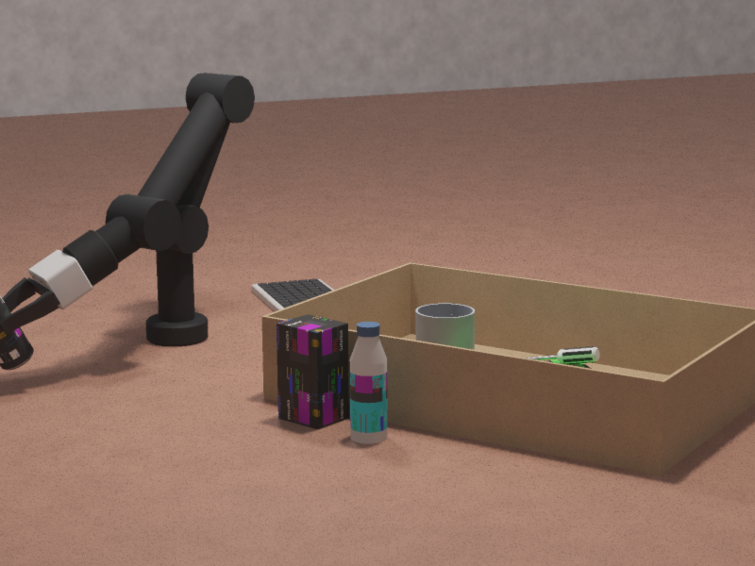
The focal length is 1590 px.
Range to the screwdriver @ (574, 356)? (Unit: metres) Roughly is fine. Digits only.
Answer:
2.3
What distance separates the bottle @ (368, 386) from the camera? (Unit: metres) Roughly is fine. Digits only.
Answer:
2.0
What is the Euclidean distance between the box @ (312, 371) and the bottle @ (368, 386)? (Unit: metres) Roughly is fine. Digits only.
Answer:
0.1
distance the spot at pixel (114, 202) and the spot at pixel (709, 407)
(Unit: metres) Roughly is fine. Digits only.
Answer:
0.9
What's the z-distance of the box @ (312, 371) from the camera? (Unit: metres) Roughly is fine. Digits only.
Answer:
2.1
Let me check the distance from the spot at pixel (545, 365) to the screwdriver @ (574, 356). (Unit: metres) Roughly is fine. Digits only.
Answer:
0.3
